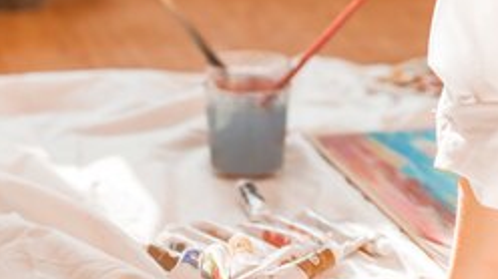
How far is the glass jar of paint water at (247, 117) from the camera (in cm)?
181.6
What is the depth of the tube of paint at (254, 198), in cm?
177.0
